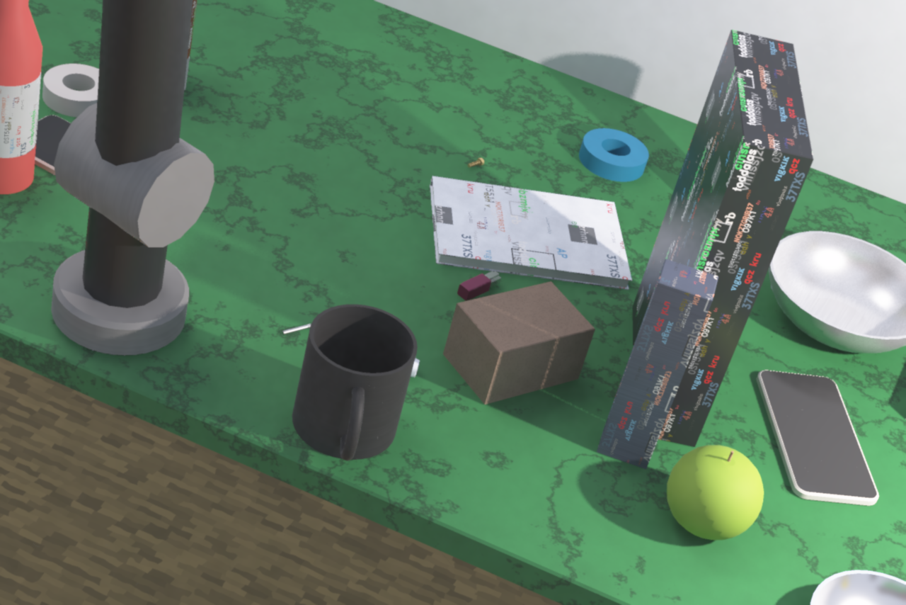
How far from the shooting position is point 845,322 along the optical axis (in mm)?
1624

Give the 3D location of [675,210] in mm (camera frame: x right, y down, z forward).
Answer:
(196, -81, 1464)

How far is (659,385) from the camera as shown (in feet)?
4.42

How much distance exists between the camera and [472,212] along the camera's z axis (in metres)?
1.62

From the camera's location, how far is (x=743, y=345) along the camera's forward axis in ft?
5.14

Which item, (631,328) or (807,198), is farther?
(807,198)

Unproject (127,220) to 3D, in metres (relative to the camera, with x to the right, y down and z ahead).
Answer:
(-0.252, -0.063, 1.286)

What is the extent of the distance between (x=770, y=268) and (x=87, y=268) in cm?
64.6

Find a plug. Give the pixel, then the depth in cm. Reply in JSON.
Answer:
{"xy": [478, 285], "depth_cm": 152.9}

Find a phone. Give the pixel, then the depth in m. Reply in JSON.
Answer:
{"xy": [816, 438], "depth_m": 1.467}

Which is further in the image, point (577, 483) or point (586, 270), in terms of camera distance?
point (586, 270)

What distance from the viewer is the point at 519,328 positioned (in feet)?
4.65

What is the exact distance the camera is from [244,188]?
1.59 metres

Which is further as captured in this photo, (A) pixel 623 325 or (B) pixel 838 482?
(A) pixel 623 325

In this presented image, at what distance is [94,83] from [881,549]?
87.1 centimetres

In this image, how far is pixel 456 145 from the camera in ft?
5.69

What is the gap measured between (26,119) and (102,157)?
220mm

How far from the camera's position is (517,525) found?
1.32m

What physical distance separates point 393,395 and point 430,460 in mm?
78
